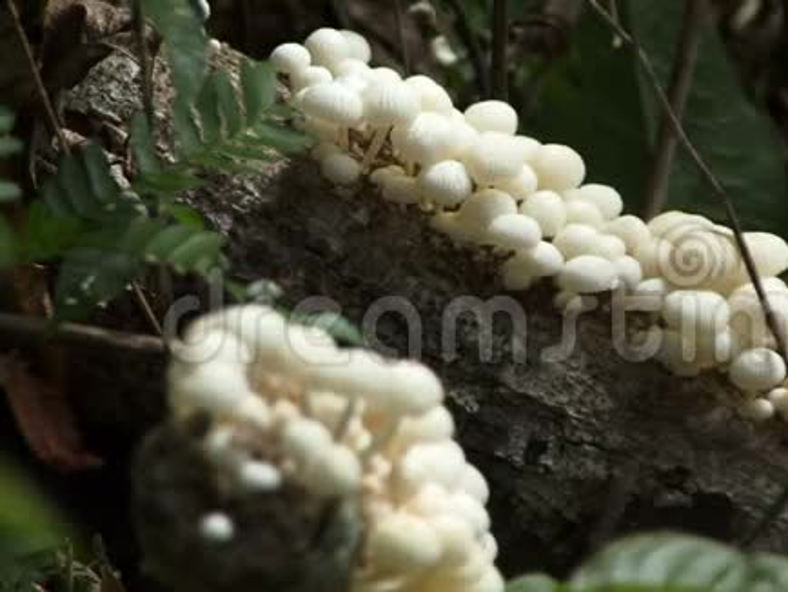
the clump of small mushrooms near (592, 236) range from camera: 89 cm.
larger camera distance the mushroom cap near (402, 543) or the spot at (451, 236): The spot at (451, 236).
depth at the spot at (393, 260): 89 cm.
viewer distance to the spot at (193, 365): 66 cm.
